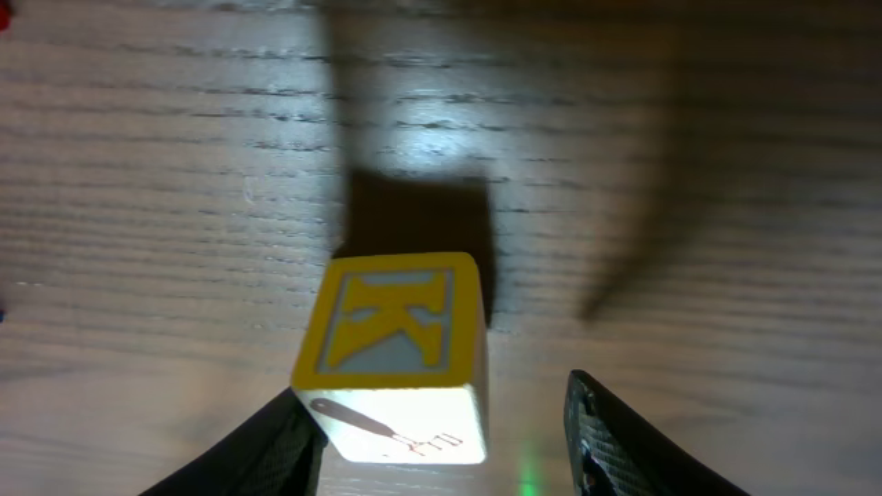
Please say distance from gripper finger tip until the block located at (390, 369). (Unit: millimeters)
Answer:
I estimate 30mm.
